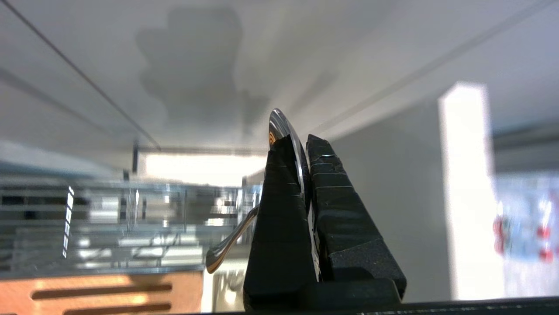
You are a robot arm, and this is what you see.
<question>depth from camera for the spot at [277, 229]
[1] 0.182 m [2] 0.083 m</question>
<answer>2</answer>
